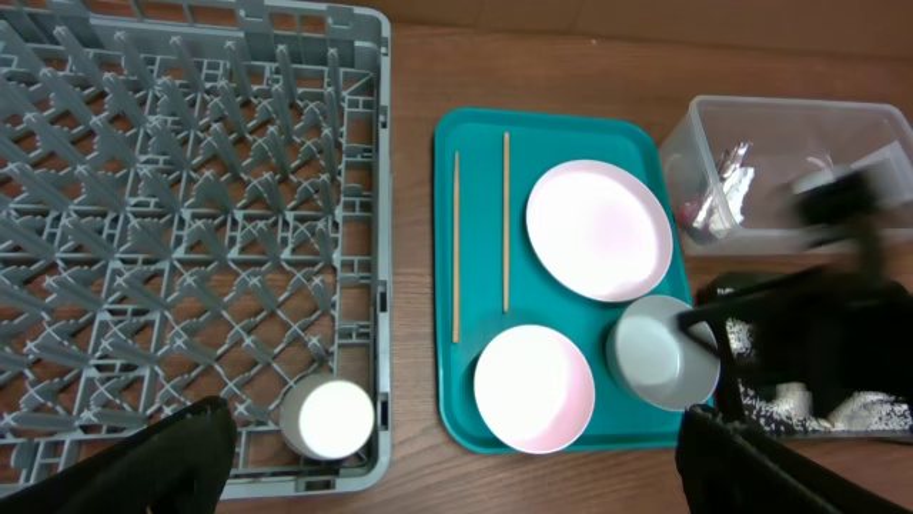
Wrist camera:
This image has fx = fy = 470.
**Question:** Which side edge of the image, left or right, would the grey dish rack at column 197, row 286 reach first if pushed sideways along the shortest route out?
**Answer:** left

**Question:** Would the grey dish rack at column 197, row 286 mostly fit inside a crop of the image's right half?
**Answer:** no

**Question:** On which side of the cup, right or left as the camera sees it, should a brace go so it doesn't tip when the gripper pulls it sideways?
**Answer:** right

